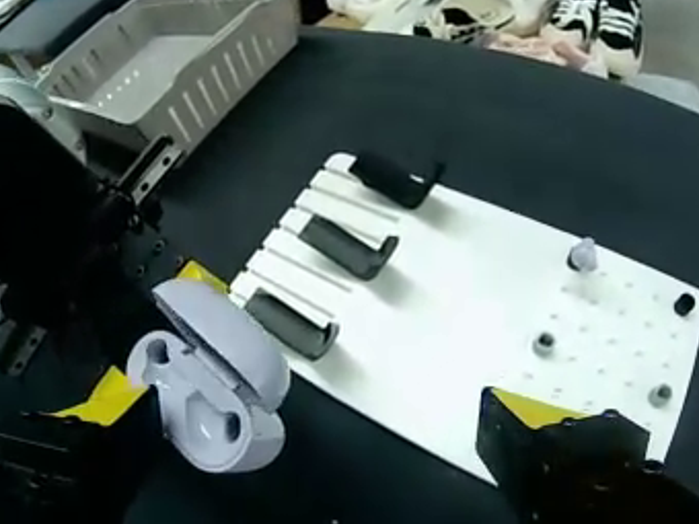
Of the spot at pixel (x=593, y=177) and the spot at pixel (x=529, y=25), the one farther from the camera is the spot at pixel (x=529, y=25).
Straight-line distance, the spot at pixel (x=496, y=183) to the spot at pixel (x=202, y=89): 11 inches.
Between the spot at pixel (x=447, y=3) and the spot at pixel (x=223, y=220), the one that lies farther from the camera is the spot at pixel (x=447, y=3).
The camera sees the spot at pixel (x=523, y=44) at a depth of 25 inches.
The estimated depth of the spot at pixel (x=202, y=89) from the camera is 15 inches.
The distance from the spot at pixel (x=593, y=177) to the spot at pixel (x=529, y=25) is 24 inches.
